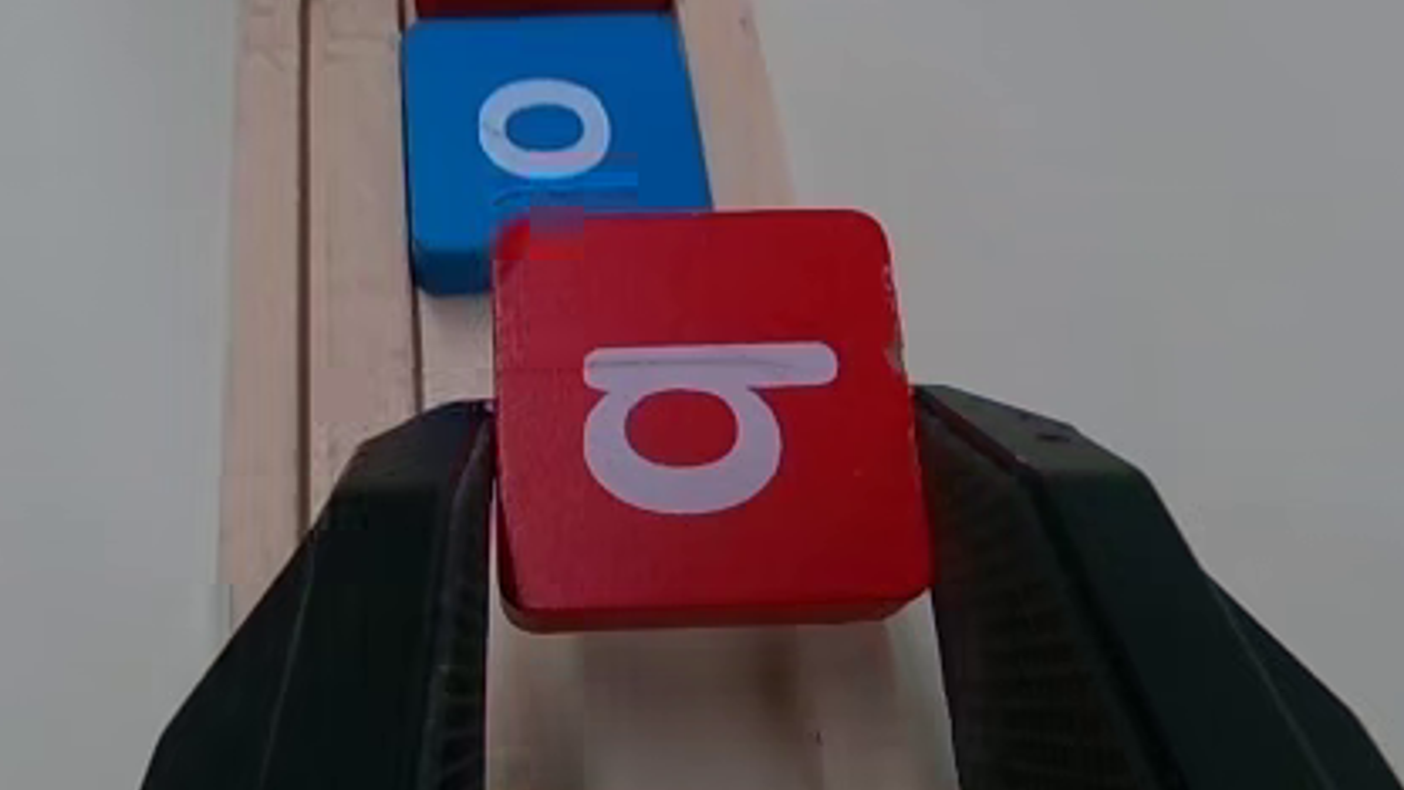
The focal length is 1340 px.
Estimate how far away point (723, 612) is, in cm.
9.3
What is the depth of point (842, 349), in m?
0.099
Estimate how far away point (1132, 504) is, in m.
0.076
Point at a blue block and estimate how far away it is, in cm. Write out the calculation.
Location: (534, 109)
Edge pixels: (406, 159), (699, 144)
Apparent size = √((699 - 406)² + (159 - 144)²) = 293 px
Physical size ≈ 3.1 cm
Distance = focal length · physical size / apparent size = 1340 · 3.1 / 293 = 14.2 cm
